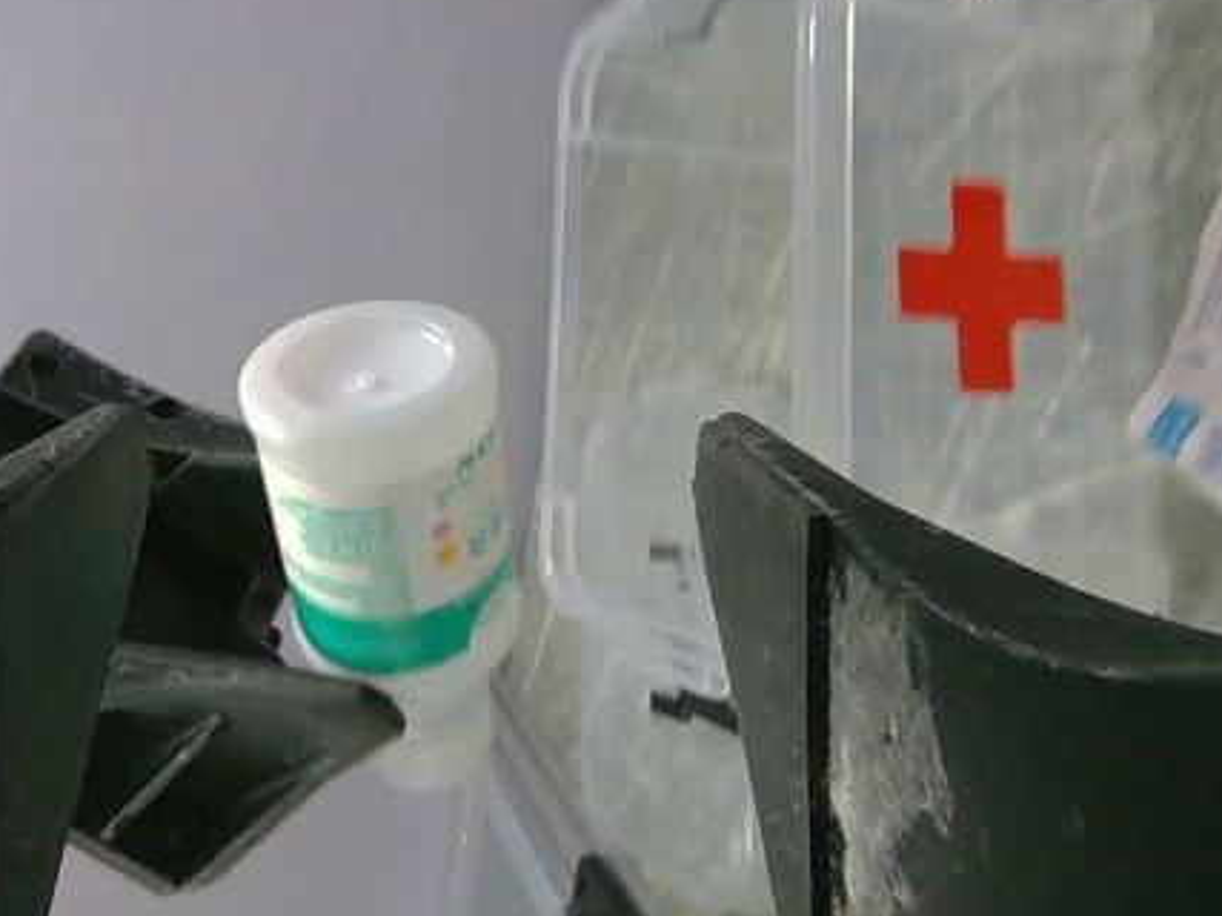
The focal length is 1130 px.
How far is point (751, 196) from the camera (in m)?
0.527
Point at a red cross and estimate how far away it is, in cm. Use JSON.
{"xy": [980, 287], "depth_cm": 29.5}
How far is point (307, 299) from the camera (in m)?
0.700
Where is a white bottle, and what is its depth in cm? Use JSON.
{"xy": [364, 399], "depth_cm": 18.9}
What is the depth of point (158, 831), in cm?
23.3
